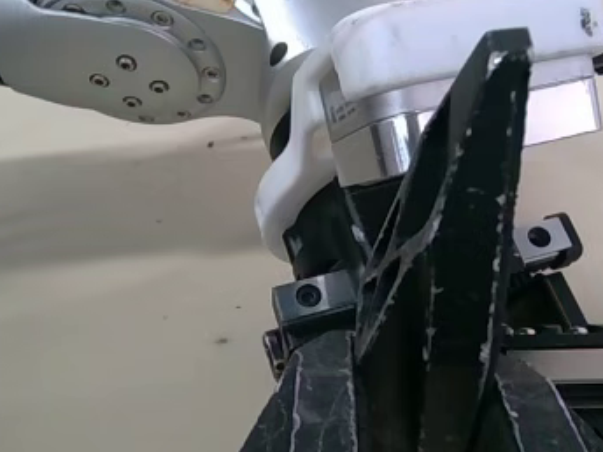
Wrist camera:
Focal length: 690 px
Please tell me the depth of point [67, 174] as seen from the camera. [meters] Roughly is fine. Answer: 0.28 meters
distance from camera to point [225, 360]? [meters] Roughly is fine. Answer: 0.20 meters
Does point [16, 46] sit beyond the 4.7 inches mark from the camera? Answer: yes
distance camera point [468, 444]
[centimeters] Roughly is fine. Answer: 8 centimeters
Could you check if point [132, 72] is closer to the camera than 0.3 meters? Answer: yes
